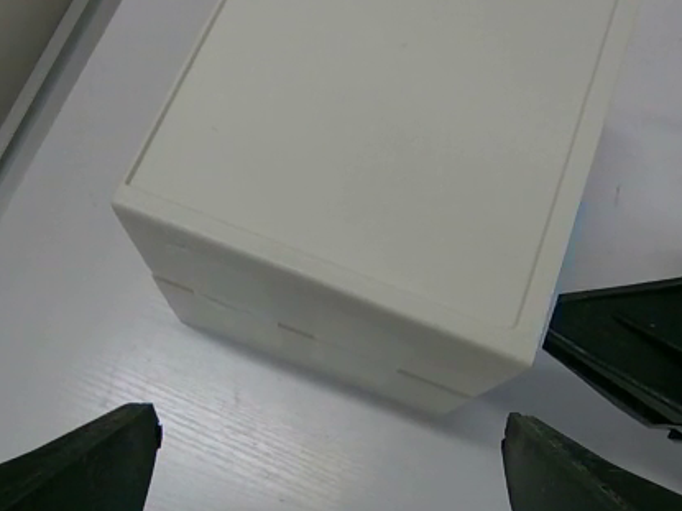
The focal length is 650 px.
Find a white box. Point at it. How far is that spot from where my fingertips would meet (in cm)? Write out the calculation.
Where the fingertips would meet: pixel (325, 425), depth ≈ 14.9 cm
White box: pixel (349, 194), depth ≈ 24.7 cm
Forward = object depth − fingertip depth = 24.7 − 14.9 = 9.8 cm
Right of the fingertips ≈ 0.5 cm
Down from the fingertips ≈ -7.7 cm
Total distance = √(forward² + right² + down²) = √(9.8² + 0.5² + (-7.7)²) = 12.5 cm
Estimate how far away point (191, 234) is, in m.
0.239
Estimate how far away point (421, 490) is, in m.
0.383
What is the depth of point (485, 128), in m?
0.259
